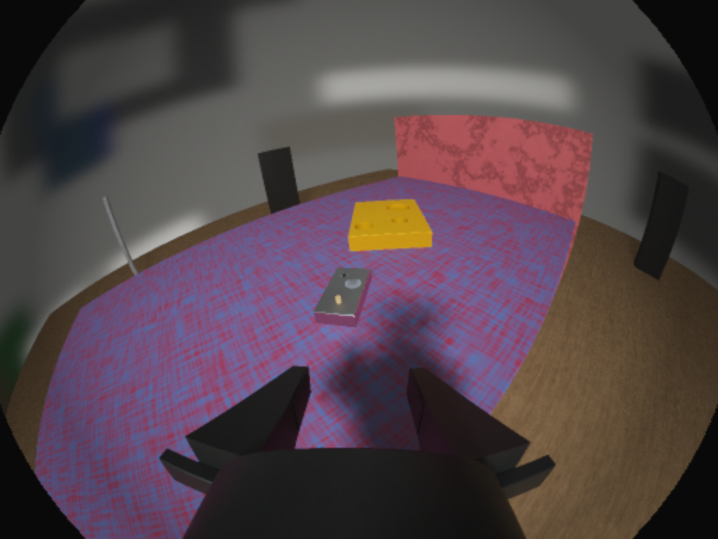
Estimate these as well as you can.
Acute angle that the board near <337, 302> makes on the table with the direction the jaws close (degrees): 78
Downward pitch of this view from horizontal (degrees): 33
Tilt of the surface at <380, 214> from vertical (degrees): 89
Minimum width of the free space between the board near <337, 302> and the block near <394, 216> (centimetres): 7.4
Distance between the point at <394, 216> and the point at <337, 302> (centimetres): 23.6
